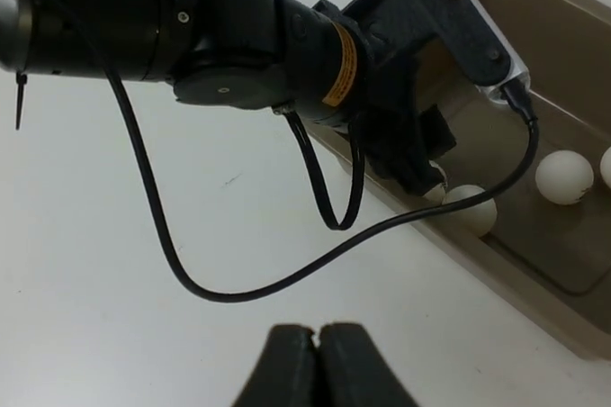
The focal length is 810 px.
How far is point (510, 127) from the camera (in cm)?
67.7
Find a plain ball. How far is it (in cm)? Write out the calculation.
Location: (562, 169)
Endpoints: (544, 196), (583, 157)
Apparent size = √((583 - 544)² + (196 - 157)²) = 55 px
True size ≈ 4.0 cm
Distance from the camera = focal length × true size / apparent size = 810 × 4.0 / 55 = 58.9 cm
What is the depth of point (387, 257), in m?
0.614
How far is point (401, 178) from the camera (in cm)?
48.9
